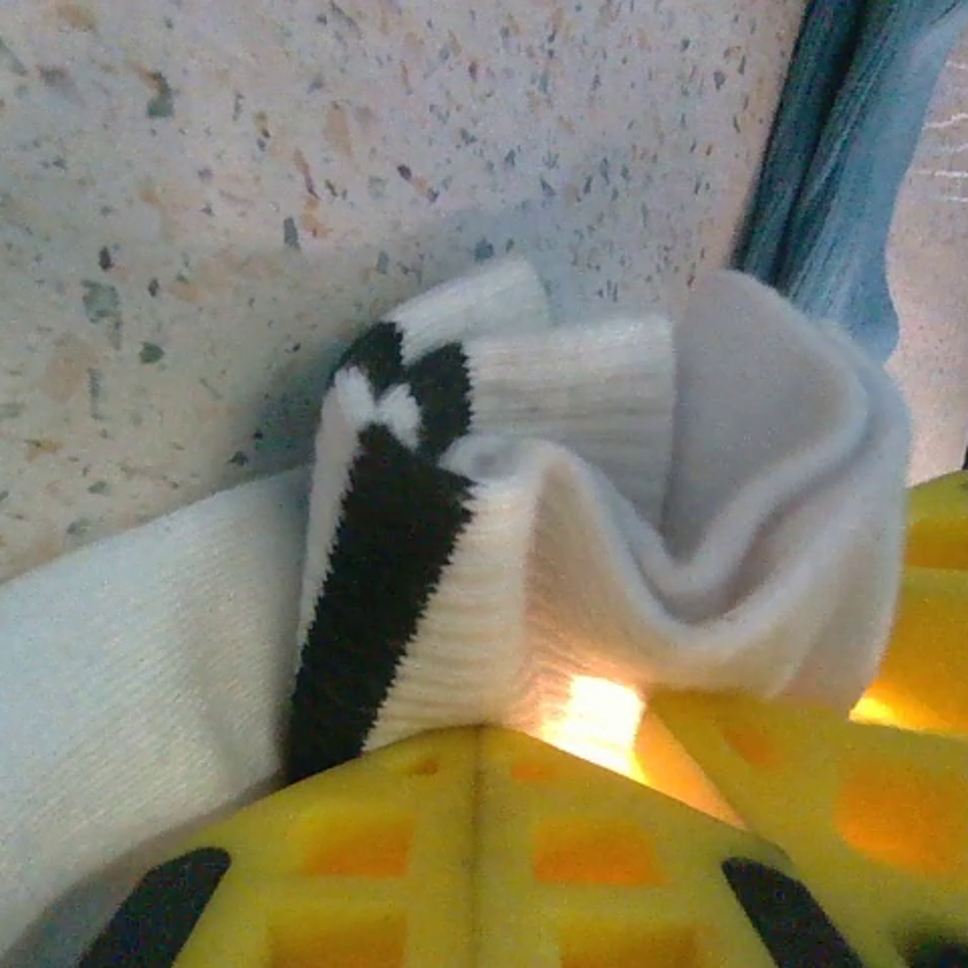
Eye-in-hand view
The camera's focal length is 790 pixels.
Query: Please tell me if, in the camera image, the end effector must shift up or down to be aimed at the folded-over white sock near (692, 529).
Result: up
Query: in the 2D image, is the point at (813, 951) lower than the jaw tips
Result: yes
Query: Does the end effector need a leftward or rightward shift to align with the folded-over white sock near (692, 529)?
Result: right
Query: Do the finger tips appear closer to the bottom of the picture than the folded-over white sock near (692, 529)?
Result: yes
